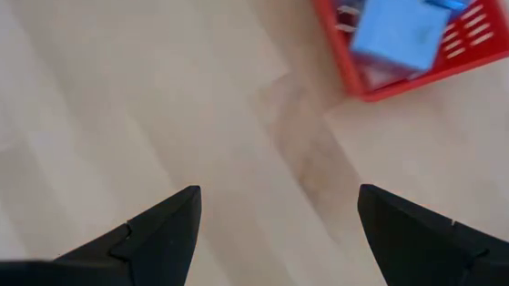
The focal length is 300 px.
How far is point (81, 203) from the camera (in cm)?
25.8
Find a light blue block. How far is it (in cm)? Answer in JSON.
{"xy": [403, 23], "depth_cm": 19.9}
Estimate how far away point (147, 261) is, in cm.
6.6
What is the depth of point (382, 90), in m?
0.209
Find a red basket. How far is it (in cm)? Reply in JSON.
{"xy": [478, 44], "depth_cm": 21.8}
